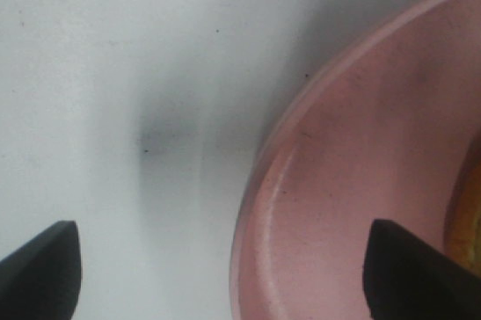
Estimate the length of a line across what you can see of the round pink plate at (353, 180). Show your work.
Physical size ≈ 7.3 cm
Opposite edges: (279, 123), (453, 200)
Apparent size = √((453 - 279)² + (200 - 123)²) = 190 px
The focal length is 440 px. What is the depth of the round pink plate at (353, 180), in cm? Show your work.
Distance from the camera = focal length × physical size / apparent size = 440 × 7.3 / 190 = 16.9 cm
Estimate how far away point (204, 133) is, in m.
0.164
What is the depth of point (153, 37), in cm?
15.3
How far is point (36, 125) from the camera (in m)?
0.159
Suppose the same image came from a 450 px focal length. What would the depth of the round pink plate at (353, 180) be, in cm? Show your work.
Distance from the camera = focal length × physical size / apparent size = 450 × 7.3 / 190 = 17.3 cm
